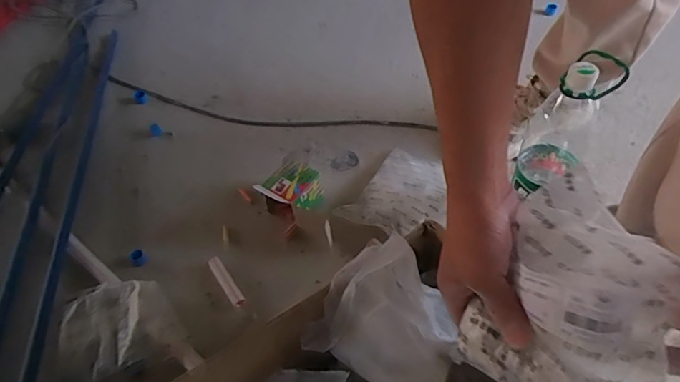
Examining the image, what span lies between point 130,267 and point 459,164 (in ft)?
2.144

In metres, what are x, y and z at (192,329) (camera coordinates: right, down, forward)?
(-0.224, 0.211, 0.700)

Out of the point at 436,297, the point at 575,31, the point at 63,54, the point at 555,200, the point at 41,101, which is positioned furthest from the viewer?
the point at 63,54

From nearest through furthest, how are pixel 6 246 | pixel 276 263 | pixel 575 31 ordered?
pixel 575 31
pixel 276 263
pixel 6 246

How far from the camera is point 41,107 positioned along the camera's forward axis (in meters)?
1.113

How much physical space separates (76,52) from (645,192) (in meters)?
1.364

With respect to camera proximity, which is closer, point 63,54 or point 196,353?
point 196,353

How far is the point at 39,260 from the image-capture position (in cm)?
89.9

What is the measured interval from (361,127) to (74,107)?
2.316 ft

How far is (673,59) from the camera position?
95.0cm

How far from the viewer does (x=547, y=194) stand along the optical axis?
0.384 m

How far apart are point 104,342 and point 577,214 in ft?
2.175

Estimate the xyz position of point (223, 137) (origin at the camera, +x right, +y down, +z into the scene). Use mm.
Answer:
(-256, -117, 1010)

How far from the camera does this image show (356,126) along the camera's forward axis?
3.293 ft

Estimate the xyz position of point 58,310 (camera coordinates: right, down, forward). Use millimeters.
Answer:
(-453, 192, 739)

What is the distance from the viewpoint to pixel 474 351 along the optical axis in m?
0.393

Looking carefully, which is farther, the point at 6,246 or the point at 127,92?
the point at 127,92

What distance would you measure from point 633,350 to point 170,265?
68.2cm

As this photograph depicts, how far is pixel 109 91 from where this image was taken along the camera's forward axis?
1.159m

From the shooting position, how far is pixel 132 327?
0.692 m

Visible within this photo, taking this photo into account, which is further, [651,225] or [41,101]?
[41,101]

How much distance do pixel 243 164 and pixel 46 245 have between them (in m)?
0.427

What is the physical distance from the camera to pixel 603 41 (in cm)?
65.8
